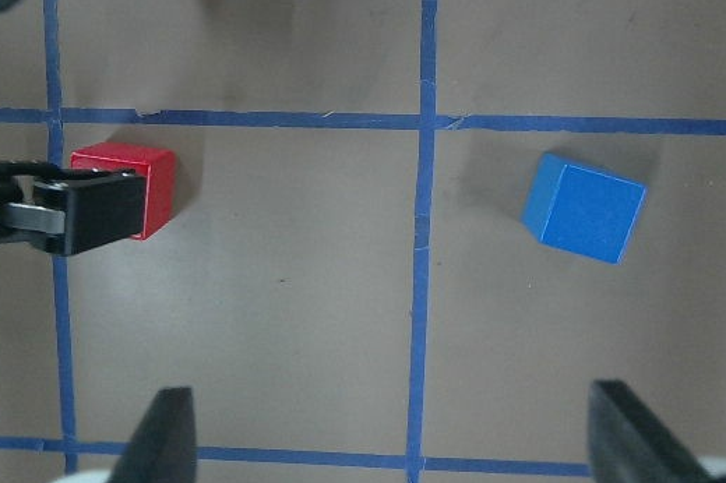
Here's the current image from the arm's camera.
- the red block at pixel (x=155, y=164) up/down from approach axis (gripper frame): Up 0.037 m
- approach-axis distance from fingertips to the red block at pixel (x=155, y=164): 0.241 m
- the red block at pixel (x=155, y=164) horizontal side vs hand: Left
